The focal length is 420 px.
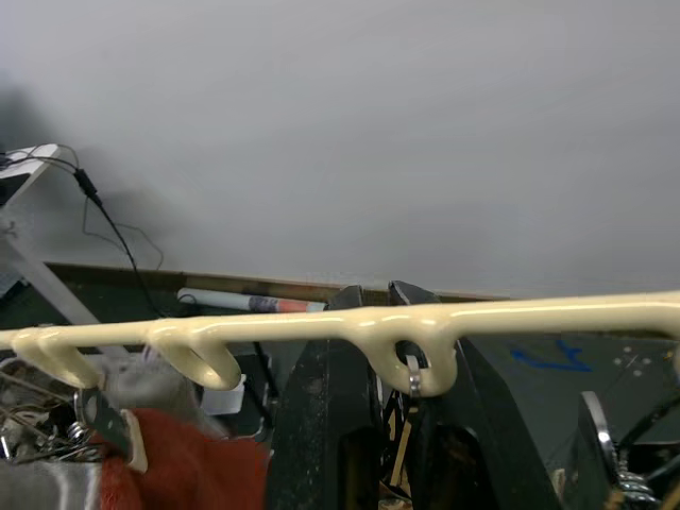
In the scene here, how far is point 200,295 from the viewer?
1.209 meters

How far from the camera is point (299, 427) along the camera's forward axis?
0.062 metres

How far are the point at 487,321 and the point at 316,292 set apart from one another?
109.4cm

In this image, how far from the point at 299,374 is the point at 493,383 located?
0.107 ft

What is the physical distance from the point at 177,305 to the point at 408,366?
1.281 meters

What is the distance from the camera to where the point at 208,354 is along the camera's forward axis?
6.8 centimetres

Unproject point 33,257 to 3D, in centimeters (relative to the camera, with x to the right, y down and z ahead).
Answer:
(-67.6, 1.2, 90.5)

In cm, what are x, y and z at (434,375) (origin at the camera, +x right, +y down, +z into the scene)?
(1.4, 1.9, 6.4)

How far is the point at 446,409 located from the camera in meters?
0.064

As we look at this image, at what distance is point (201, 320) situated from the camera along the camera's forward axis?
0.225 feet

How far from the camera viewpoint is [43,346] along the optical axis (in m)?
0.073

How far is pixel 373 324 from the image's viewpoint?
0.062 m

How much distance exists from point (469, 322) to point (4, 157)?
3.787ft

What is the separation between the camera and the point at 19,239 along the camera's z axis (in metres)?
0.879

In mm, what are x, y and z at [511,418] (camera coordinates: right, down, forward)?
(26, 26, 64)

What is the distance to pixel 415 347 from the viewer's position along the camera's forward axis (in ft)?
0.213

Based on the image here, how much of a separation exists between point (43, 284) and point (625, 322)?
1125 mm
